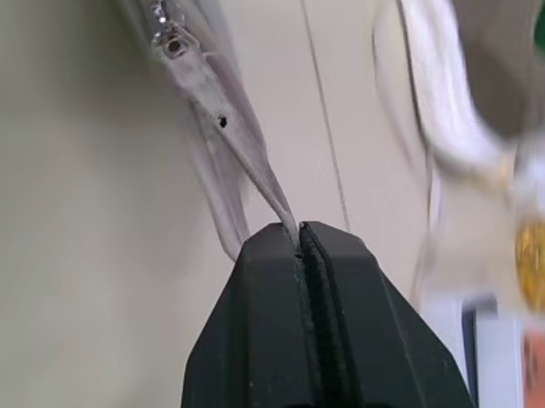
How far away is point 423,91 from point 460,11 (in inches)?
2.26

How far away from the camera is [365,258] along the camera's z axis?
0.077 meters

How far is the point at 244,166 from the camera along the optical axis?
97 mm

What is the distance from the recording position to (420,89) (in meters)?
0.387

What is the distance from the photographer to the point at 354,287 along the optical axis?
0.234 feet

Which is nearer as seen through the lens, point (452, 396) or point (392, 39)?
point (452, 396)

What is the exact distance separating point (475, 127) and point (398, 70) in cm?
6.8

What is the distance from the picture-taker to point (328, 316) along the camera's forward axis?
0.225ft

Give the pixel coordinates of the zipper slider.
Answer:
(169,26)

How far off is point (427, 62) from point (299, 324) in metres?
0.349

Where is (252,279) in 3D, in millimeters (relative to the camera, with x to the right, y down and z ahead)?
(-3, 10, 73)

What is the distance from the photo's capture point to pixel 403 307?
0.237 feet

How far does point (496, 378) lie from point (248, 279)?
341 mm

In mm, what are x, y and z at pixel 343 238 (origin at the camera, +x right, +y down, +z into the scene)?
(11, 5, 86)

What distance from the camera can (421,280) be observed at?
1.270 feet

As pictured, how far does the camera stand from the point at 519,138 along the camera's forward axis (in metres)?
0.420
